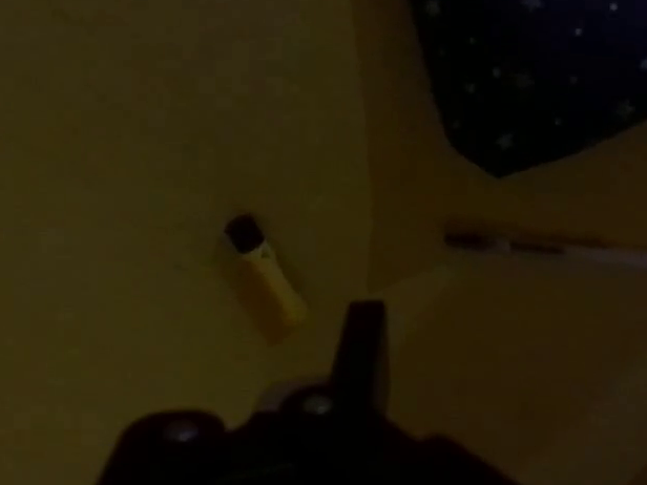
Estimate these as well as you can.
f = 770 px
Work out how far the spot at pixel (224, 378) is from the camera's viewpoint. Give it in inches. 19.0 inches.
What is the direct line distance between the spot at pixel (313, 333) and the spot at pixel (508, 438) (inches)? 5.9 inches.
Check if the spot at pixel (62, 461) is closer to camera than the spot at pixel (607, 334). No.
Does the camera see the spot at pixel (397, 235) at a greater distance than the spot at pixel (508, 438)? No.
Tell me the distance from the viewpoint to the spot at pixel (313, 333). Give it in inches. 18.2 inches.
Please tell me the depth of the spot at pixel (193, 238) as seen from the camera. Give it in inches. 17.3 inches.
